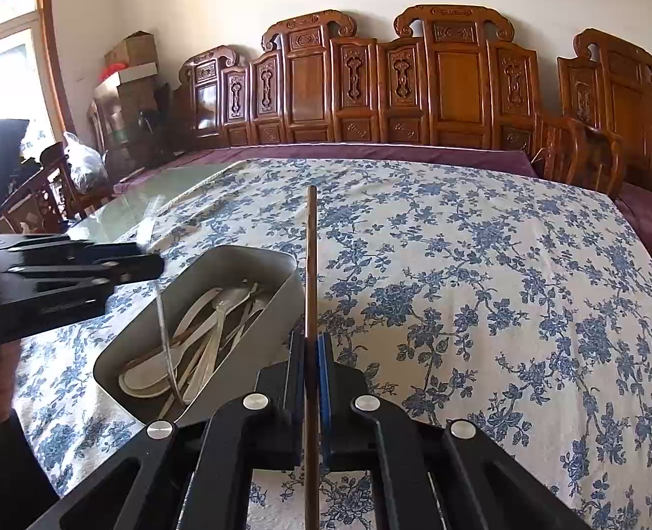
What's the range from the camera to the blue-flowered cloth at (485, 280)?
31.8 cm.
how far apart the tray at (232, 254) and the blue-flowered cloth at (485, 280)
29.3 cm.
What distance separates the surface at (423, 205) from the camera?
48.2 cm.
How far does the surface at (423, 205) sit from the surface at (543, 374)?
33.7 cm.
